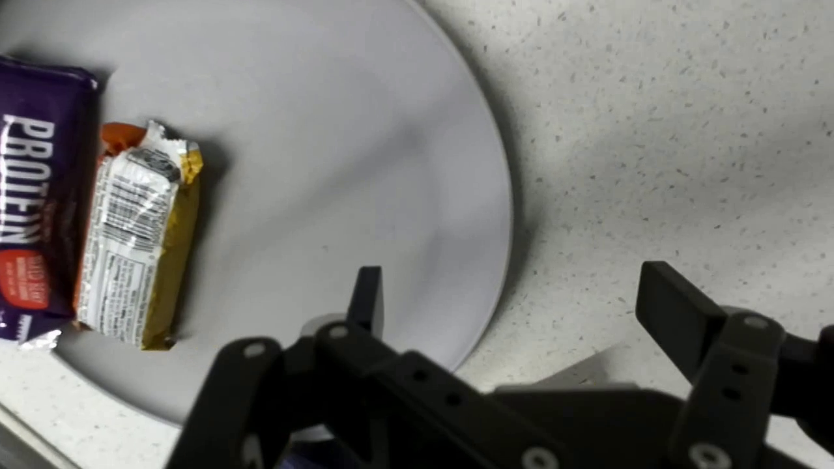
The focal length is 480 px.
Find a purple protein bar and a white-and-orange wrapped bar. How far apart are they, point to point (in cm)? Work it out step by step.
Purple protein bar: at (39, 91), depth ≈ 20.3 cm
White-and-orange wrapped bar: at (130, 241), depth ≈ 21.5 cm
Difference in the image plane ≈ 7.1 cm
Depth difference = 21.5 - 20.3 = 1.2 cm
Straight-line distance = √(difference in the image plane² + depth difference²) = √(7.1² + 1.2²) = 7.2 cm
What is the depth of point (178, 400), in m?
0.28
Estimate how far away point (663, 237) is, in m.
0.23
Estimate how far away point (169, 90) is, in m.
0.22
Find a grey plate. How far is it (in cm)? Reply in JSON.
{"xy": [326, 130], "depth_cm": 22.0}
